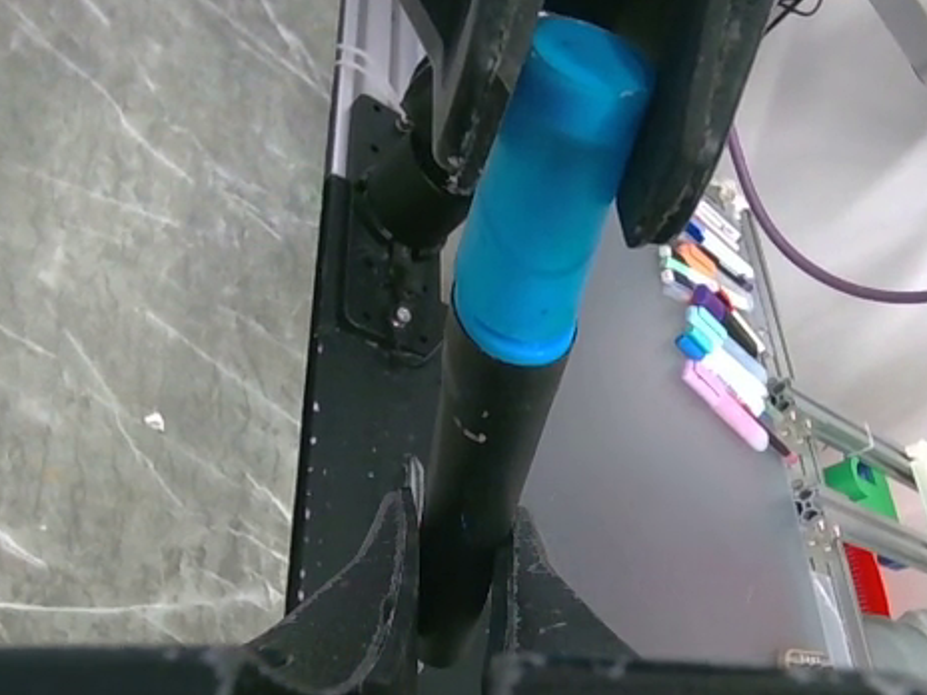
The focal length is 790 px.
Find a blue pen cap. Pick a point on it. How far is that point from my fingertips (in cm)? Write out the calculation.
Where the fingertips would meet: pixel (471, 517), depth ~ 14.9 cm
Blue pen cap: pixel (574, 114), depth ~ 7.8 cm
Forward = object depth - fingertip depth = 7.8 - 14.9 = -7.1 cm
Right of the fingertips ~ 1.3 cm
Down from the fingertips ~ -4.9 cm
Straight-line distance = sqrt(forward**2 + right**2 + down**2) = sqrt((-7.1)**2 + 1.3**2 + (-4.9)**2) = 8.7 cm
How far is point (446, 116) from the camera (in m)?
0.073
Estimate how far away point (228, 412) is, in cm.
38.7
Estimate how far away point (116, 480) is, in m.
0.337
